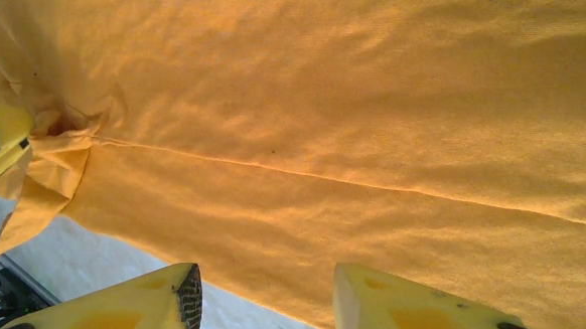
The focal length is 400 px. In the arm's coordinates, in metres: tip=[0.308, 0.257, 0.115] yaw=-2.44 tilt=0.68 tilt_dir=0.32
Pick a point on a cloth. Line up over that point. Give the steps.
Cloth: at (267, 111)
Going straight down, the gripper lands at: (400, 175)
Error right in the image ≈ -0.068 m
Error up in the image ≈ 0.023 m
Image right, in the arm's axes = (cos(yaw), sin(yaw)) = (cos(-2.44), sin(-2.44)) = (-0.764, -0.645)
Image up, in the arm's axes = (-sin(yaw), cos(yaw)) = (0.645, -0.764)
Move = error right · image right + error up · image up = -0.068 · (-0.764, -0.645) + 0.023 · (0.645, -0.764) = (0.067, 0.026) m
New position = tip + move = (0.308, 0.257) + (0.067, 0.026) = (0.375, 0.283) m
Length of the move = √(0.067² + 0.026²) = 0.072 m
Lined up before the move (within 0.02 m)? 0.072 ≥ 0.02, so no
